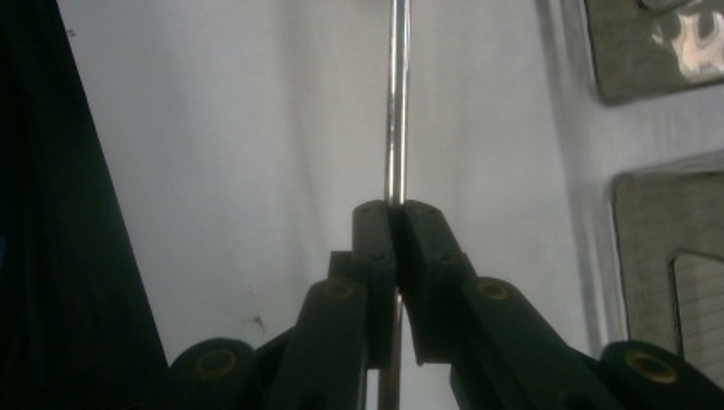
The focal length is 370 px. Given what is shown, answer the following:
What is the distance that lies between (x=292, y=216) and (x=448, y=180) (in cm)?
7.8

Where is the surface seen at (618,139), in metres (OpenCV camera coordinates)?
(0.137, -0.035, 0.196)

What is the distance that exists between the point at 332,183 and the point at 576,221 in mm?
132

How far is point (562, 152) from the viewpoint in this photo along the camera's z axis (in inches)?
7.59

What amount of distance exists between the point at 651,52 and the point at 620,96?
26mm

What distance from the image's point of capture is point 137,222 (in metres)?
0.17

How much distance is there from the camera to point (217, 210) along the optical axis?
0.17 meters

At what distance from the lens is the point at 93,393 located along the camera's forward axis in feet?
0.61

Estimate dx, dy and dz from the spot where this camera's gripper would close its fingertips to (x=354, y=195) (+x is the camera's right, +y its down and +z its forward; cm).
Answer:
(-1.2, -1.1, 6.7)

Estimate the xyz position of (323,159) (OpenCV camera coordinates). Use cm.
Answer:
(-1.8, -2.1, 17.6)

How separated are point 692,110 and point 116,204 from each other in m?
0.30

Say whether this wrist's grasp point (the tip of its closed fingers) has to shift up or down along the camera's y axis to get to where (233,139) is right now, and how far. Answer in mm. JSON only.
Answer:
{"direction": "up", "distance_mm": 37}

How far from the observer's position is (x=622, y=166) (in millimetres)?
198

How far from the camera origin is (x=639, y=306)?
0.632ft

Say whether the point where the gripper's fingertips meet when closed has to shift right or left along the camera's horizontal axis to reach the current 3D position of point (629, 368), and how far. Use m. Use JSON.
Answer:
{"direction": "right", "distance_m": 0.029}

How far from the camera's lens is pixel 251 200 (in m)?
0.17

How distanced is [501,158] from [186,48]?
157 millimetres

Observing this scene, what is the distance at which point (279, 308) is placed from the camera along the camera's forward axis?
0.18 m

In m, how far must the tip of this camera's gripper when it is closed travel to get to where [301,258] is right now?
0.08

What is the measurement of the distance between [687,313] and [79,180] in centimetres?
28.8

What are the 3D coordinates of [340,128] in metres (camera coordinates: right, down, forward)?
(-0.010, -0.036, 0.176)

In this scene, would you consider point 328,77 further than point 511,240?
No

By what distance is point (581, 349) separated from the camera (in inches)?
8.10

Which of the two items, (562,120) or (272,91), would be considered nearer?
(272,91)
